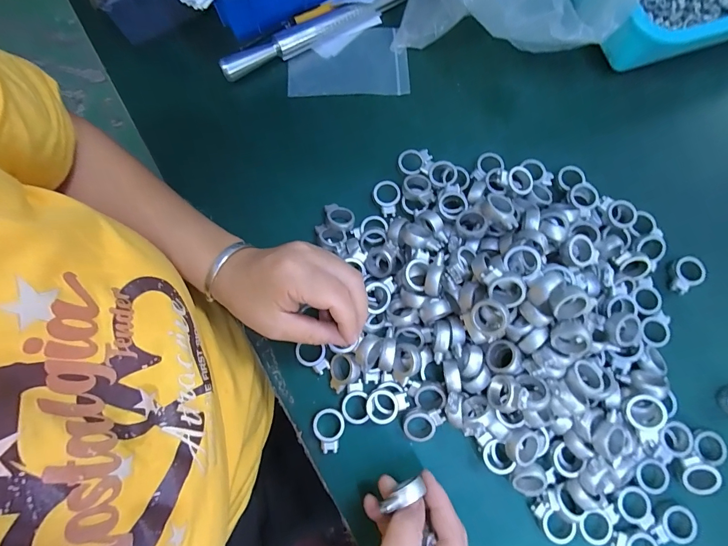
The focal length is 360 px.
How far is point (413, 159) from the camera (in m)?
0.34
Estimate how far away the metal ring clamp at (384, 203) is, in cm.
34.1
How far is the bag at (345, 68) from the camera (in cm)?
37.5
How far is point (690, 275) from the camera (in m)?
0.32
